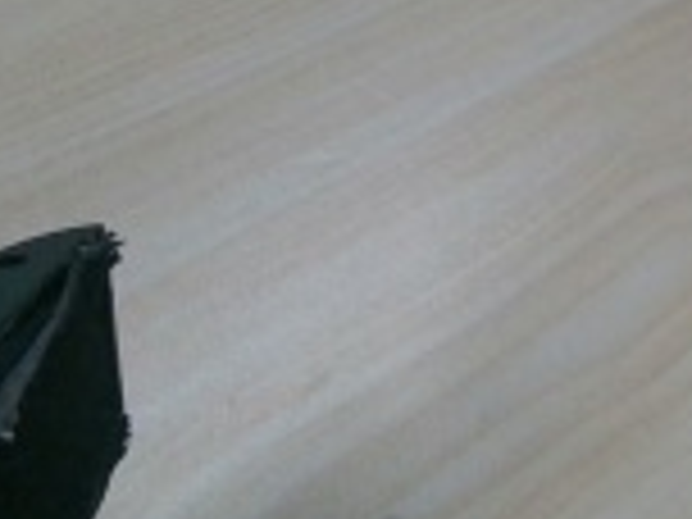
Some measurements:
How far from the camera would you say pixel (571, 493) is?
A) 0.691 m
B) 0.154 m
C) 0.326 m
B)
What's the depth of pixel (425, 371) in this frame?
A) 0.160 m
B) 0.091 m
A)
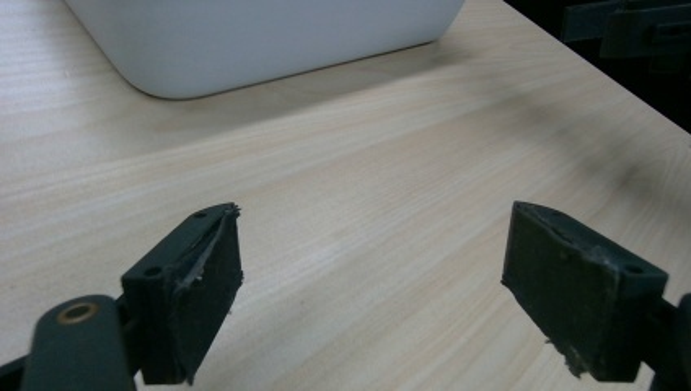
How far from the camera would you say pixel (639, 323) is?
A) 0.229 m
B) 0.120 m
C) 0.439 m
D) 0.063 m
D)
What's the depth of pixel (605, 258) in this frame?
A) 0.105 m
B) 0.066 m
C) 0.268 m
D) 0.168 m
B)
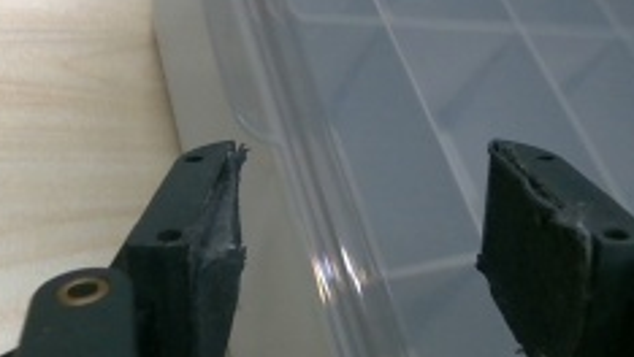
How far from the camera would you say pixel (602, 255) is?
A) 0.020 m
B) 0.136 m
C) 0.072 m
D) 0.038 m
C)
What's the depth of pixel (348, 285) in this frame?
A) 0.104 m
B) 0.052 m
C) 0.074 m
A)
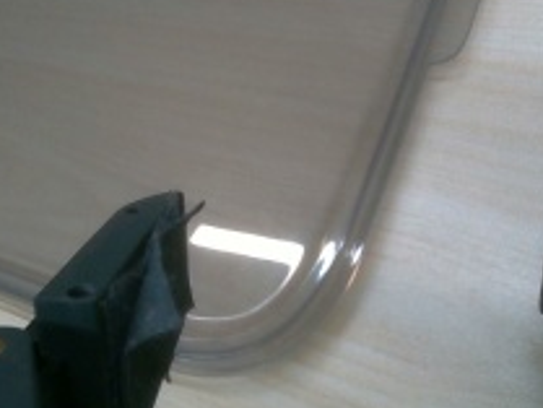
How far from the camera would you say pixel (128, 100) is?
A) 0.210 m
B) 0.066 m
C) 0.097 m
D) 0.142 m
A)
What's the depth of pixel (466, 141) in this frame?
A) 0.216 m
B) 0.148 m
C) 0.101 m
B)
